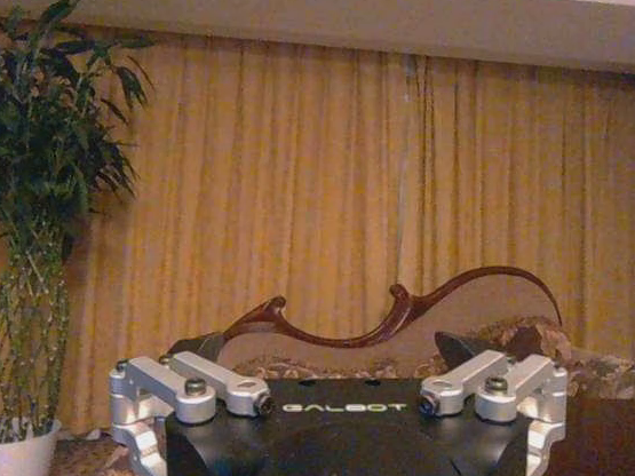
the spot at (64, 127) vs the spot at (101, 80) closest = The spot at (64, 127).
the spot at (556, 159) vs the spot at (140, 96) closest = The spot at (140, 96).
measured distance the spot at (64, 127) to the spot at (556, 159) = 2.71 metres.
